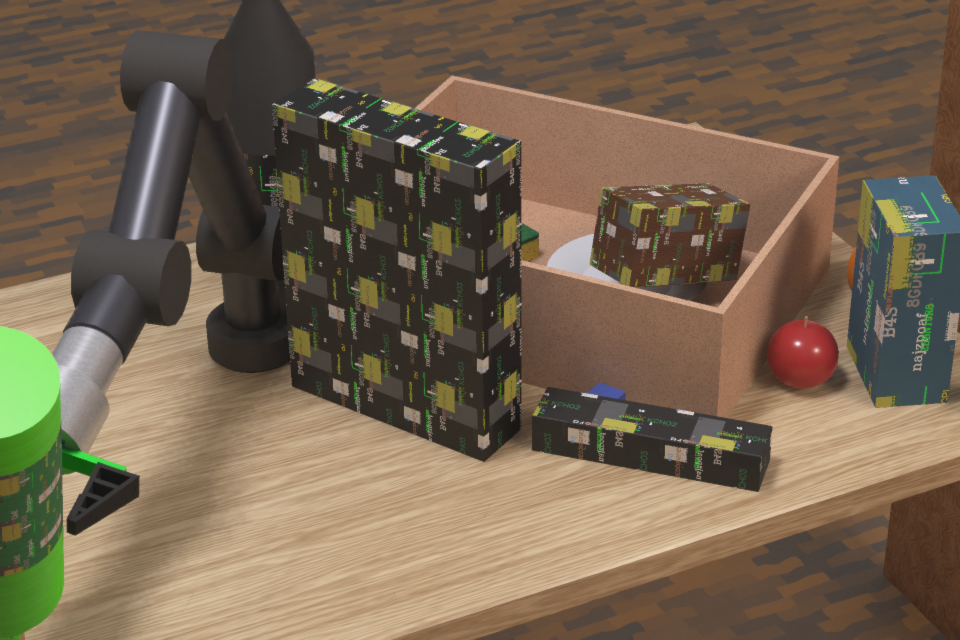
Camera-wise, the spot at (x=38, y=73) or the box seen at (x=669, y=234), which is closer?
I'd say the box seen at (x=669, y=234).
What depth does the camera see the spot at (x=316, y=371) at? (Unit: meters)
Estimated at 1.83 m.
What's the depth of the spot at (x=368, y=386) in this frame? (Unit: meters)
1.80 m.
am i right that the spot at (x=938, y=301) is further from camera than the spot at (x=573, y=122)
no
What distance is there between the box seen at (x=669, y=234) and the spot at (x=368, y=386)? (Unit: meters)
Approximately 0.31 m.
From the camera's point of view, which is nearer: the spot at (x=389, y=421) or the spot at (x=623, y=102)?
The spot at (x=389, y=421), by the look of it.
